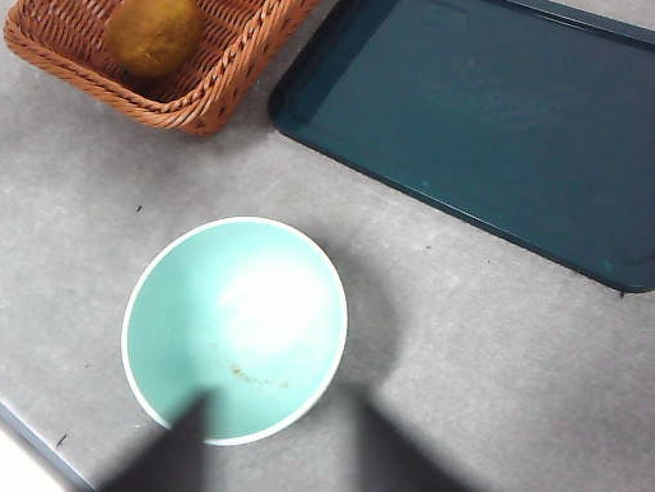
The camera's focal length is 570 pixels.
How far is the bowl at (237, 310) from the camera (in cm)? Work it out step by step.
Physical span ≈ 10.7 cm
Edge pixels: (210, 394), (274, 221)
Apparent span = √((274 - 210)² + (394 - 221)²) = 184 px
Depth = focal length × physical span / apparent span = 570 × 10.7 / 184 = 33.1 cm
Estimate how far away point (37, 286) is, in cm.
39.6
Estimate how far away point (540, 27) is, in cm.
37.6
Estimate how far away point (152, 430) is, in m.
0.334
